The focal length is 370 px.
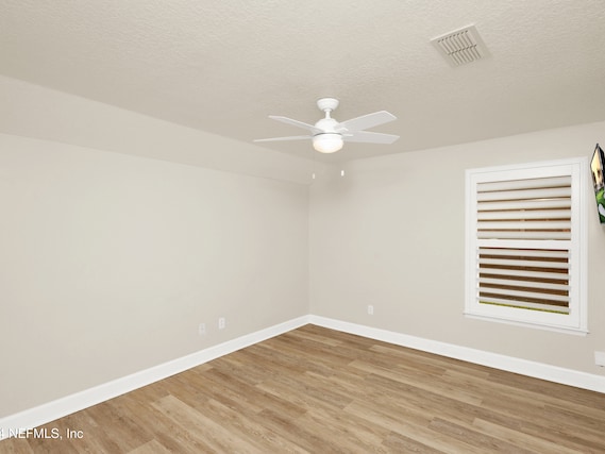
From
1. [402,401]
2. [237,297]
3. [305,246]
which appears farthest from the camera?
[305,246]

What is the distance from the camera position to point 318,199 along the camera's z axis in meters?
5.62

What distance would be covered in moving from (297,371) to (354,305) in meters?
1.55

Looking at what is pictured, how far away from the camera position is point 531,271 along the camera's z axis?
383cm

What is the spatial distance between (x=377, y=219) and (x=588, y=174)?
2275 mm

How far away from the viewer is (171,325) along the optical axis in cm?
393

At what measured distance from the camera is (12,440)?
2.77 m

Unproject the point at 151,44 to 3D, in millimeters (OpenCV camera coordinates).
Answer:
(-855, -1036, 2116)

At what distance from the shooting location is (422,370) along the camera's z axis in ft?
12.9

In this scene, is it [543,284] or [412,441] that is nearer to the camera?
[412,441]

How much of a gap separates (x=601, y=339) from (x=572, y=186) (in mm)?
1456

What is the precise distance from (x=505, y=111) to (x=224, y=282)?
341 cm

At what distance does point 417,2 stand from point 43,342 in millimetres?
3562

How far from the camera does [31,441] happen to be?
109 inches

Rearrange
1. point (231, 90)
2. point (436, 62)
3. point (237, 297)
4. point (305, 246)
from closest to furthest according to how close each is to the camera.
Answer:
point (436, 62), point (231, 90), point (237, 297), point (305, 246)

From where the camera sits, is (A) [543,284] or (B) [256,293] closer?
(A) [543,284]

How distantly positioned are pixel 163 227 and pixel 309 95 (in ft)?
6.90

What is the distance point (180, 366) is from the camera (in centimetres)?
395

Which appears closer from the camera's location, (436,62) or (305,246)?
(436,62)

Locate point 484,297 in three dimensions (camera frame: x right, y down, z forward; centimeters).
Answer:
(202, 78, 412)

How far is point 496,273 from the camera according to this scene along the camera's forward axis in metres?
4.03

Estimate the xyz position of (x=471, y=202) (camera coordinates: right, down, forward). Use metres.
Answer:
(1.91, -0.27, 4.17)

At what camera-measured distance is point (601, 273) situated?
11.3ft
